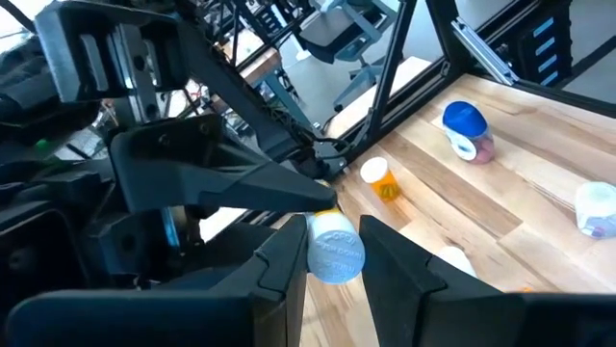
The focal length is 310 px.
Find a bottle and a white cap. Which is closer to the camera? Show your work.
Bottle: pixel (467, 129), depth ≈ 43.0 cm
White cap: pixel (372, 172), depth ≈ 49.8 cm
Compare the depths: 43.0 < 49.8
Closer to the camera: bottle
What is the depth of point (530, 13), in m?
0.602
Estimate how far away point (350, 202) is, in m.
0.573
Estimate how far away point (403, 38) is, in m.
0.548
